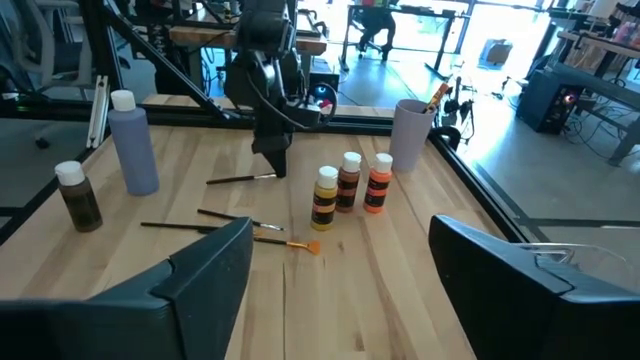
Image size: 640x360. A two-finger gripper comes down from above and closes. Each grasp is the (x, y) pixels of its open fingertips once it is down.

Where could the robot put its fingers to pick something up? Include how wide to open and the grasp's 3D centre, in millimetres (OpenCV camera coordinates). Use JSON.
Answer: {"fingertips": [[370, 163], [391, 186]], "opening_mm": 69, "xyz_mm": [99, -3, 516]}

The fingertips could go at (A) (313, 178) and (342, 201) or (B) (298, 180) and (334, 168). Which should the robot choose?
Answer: A

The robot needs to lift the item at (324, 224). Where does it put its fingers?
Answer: [[307, 187], [344, 192]]

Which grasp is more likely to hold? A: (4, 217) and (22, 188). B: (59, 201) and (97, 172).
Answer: B

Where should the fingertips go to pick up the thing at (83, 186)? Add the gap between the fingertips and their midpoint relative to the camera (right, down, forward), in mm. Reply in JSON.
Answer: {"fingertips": [[52, 185], [94, 186]], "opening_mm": 51, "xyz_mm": [-320, 12, 420]}

